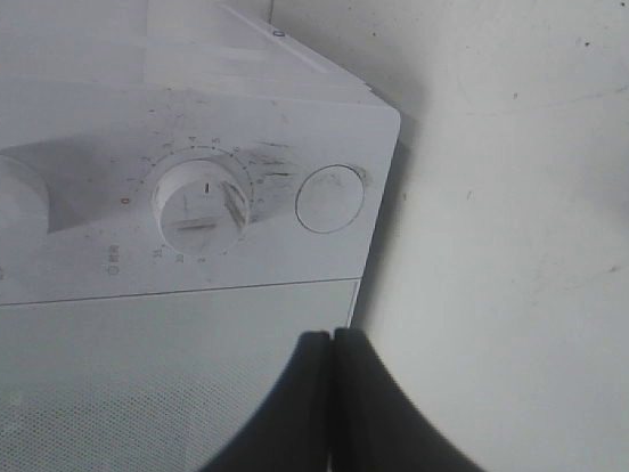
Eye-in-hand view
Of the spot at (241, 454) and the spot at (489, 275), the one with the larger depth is the spot at (489, 275).
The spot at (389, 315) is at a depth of 31 cm.
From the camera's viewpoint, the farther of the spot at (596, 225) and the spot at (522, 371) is the spot at (522, 371).
